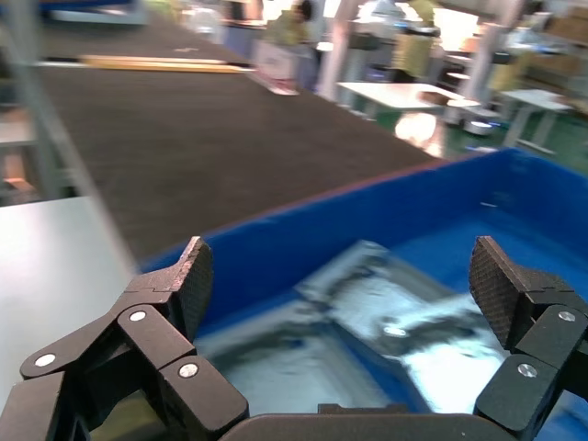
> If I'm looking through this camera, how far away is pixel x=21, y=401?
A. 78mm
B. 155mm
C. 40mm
A
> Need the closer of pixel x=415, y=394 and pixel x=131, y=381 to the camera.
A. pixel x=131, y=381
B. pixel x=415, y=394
A
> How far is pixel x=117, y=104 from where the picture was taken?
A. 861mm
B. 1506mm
A
